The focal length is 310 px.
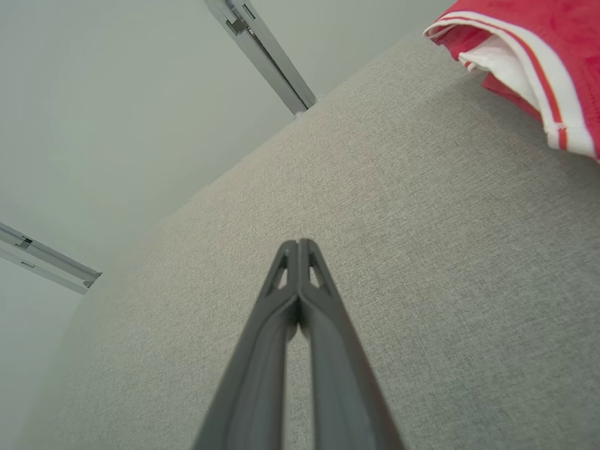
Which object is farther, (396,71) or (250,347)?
(396,71)

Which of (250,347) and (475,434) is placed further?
(475,434)

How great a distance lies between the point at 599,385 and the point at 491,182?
12.2 centimetres

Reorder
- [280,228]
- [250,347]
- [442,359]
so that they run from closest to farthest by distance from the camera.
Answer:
[250,347] < [442,359] < [280,228]

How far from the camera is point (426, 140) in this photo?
25.7 cm

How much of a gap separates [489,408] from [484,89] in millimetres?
231

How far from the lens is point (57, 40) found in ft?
2.081

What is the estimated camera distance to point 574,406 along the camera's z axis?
5.38 inches

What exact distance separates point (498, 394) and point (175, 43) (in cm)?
81.5

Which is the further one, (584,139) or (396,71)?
(396,71)

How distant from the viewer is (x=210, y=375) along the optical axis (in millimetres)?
260

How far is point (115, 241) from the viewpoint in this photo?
3.425 ft

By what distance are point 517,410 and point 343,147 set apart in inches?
9.89

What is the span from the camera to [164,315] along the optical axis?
353 millimetres

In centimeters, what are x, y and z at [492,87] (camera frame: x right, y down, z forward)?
(13.5, -9.6, 21.8)

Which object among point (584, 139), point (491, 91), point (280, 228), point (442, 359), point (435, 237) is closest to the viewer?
point (584, 139)

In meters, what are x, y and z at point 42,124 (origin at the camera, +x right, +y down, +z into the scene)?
(-0.661, -0.258, 0.746)

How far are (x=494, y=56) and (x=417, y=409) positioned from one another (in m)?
0.209

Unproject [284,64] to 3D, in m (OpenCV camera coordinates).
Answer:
(-0.037, -0.384, 0.734)

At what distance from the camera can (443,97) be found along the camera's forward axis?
0.276 metres

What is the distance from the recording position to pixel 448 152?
9.35 inches

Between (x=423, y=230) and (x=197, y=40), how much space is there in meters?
0.704

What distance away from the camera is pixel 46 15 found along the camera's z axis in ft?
1.968
